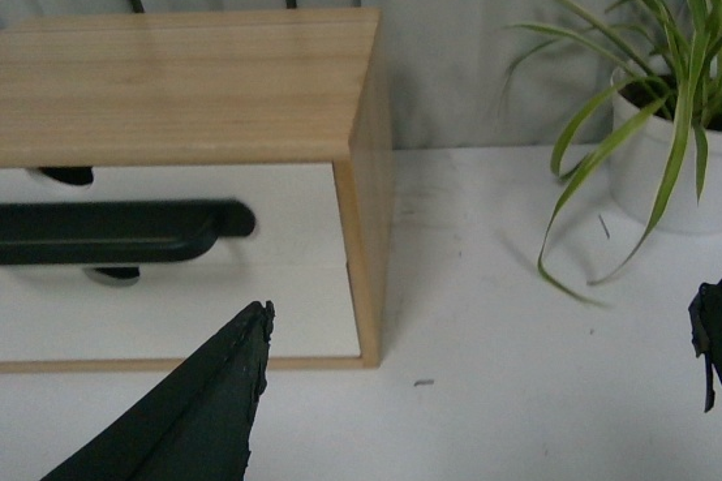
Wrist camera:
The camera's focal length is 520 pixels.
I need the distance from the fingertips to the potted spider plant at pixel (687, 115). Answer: 40.0cm
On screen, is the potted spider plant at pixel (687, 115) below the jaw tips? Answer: no
